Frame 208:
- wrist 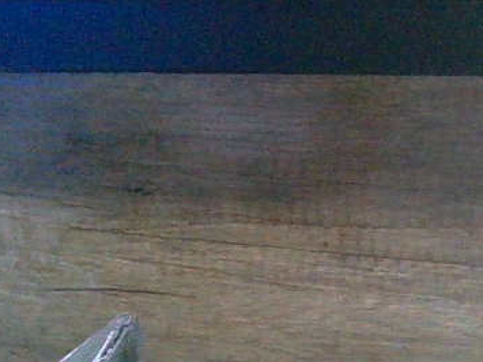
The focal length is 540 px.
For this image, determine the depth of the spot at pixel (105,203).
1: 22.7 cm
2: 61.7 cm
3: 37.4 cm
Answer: 1: 22.7 cm
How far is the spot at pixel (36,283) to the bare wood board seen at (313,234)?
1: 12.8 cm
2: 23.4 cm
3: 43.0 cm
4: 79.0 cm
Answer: 1: 12.8 cm
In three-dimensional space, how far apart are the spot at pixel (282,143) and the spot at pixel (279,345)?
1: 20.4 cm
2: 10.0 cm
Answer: 2: 10.0 cm
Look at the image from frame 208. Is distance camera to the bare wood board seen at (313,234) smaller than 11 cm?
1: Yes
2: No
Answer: 2: No
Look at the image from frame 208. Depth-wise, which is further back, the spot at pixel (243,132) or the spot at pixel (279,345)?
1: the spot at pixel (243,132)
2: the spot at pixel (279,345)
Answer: 2: the spot at pixel (279,345)
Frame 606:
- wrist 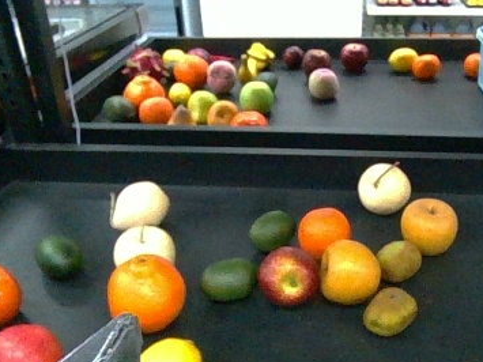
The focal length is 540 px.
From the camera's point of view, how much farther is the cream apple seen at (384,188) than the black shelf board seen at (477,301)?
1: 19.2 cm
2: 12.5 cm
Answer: 1: 19.2 cm
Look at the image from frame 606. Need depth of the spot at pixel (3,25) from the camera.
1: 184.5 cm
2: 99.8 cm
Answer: 2: 99.8 cm
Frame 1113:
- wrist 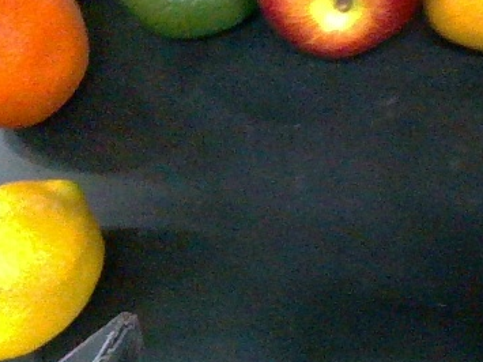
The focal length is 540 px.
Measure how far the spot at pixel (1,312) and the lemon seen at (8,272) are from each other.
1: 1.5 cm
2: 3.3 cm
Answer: 1: 1.5 cm
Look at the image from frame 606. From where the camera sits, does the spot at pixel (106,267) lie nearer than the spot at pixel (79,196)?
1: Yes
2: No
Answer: 1: Yes
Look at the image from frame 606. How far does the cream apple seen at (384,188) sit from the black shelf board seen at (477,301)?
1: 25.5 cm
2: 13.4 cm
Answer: 1: 25.5 cm
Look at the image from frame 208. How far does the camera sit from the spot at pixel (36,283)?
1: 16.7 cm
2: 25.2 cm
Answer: 2: 25.2 cm
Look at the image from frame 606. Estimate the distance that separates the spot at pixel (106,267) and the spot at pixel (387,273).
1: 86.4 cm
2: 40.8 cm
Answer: 2: 40.8 cm
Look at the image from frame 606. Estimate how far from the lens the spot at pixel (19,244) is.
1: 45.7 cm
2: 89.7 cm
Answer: 2: 89.7 cm
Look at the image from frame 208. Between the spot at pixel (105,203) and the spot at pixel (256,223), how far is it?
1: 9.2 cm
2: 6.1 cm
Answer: 2: 6.1 cm
